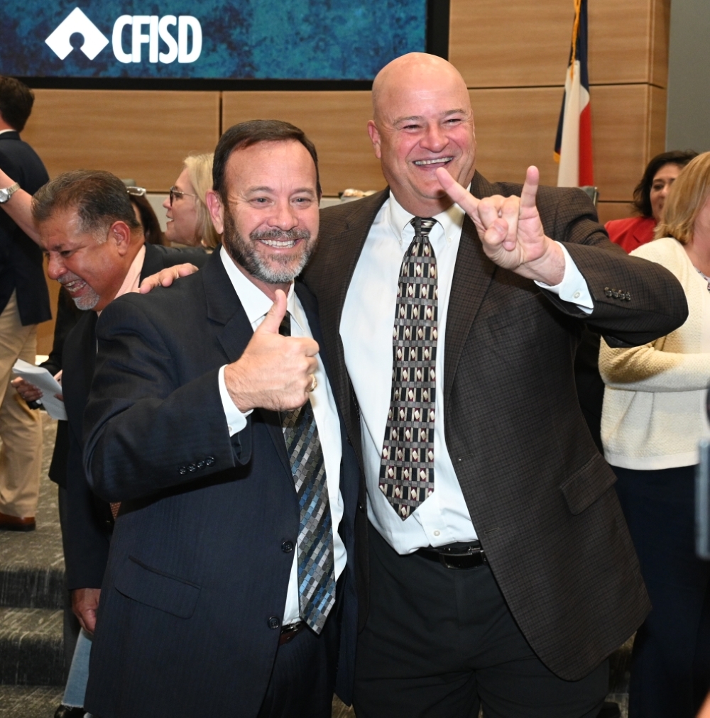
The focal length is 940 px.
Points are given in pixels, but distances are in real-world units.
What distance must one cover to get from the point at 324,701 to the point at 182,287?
0.84 meters

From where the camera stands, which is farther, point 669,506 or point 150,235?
point 150,235

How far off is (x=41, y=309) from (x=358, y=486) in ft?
8.31

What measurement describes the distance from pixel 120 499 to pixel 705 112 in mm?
5152

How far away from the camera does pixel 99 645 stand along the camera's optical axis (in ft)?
5.40

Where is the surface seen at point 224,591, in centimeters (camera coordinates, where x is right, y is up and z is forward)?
(-22, -40, 160)

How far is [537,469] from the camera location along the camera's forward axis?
1.76 metres

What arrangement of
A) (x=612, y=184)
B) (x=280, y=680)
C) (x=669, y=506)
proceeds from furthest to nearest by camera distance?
1. (x=612, y=184)
2. (x=669, y=506)
3. (x=280, y=680)

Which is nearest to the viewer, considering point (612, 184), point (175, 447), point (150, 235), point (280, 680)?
point (175, 447)

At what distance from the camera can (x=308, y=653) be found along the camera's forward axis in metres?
1.74

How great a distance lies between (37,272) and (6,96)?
0.76m

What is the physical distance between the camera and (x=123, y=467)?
147cm

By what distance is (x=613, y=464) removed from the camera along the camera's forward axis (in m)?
2.55

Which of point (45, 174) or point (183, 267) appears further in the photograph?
point (45, 174)

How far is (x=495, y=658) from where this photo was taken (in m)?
1.85

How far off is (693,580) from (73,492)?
163 centimetres

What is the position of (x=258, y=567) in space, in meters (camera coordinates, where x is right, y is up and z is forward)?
(-0.17, -0.36, 1.61)

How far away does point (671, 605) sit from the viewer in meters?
2.54

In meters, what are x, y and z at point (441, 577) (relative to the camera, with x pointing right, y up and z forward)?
(0.17, -0.43, 1.84)

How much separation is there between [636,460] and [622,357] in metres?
0.30

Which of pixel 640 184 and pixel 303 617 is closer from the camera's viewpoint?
pixel 303 617

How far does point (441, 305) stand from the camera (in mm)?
1839

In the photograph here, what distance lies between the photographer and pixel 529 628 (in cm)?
176
